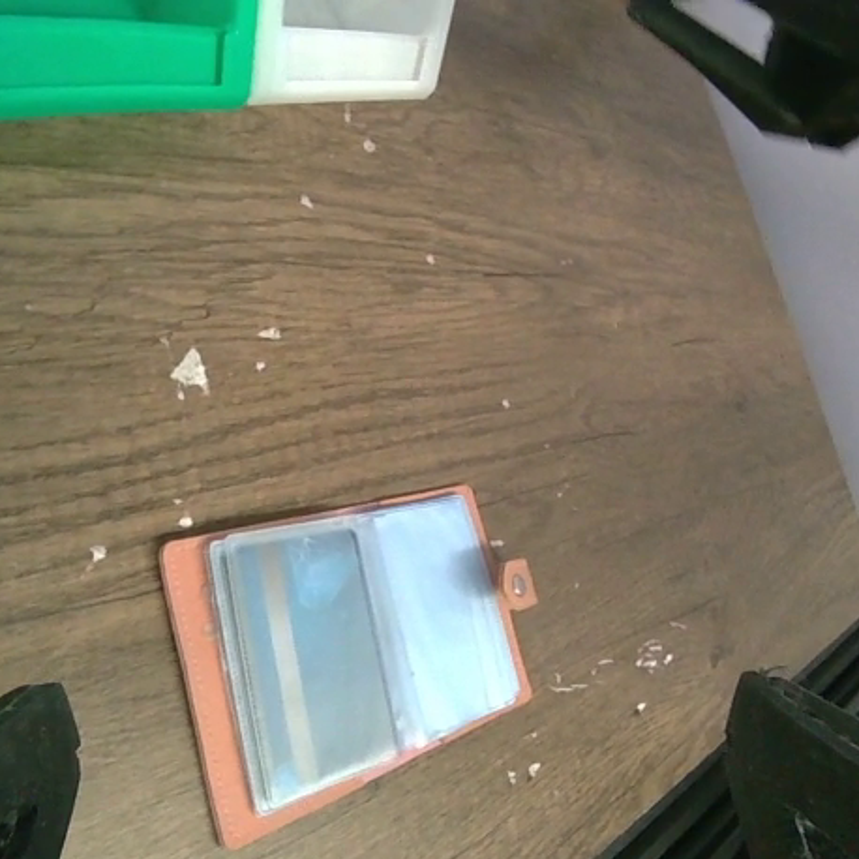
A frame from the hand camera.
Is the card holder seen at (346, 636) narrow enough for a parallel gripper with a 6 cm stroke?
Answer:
No
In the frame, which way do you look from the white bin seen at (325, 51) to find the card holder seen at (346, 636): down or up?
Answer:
down
